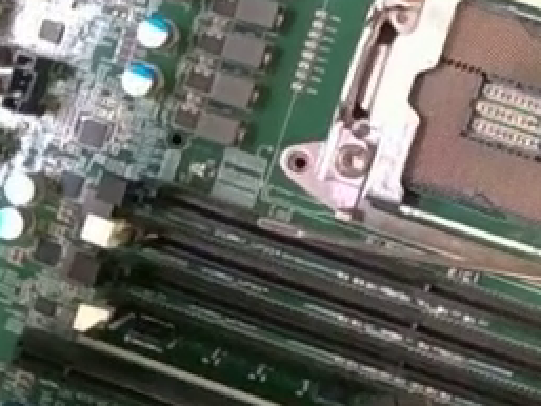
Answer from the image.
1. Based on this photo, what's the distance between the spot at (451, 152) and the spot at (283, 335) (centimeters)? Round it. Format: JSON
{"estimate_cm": 6}
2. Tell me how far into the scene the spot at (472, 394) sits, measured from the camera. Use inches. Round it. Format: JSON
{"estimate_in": 8}
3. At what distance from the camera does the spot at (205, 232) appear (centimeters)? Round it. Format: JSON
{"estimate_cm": 22}
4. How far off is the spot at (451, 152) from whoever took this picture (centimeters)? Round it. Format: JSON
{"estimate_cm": 21}
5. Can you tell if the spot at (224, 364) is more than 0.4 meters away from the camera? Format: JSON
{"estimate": false}
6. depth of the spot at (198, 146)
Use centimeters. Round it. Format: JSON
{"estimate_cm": 22}
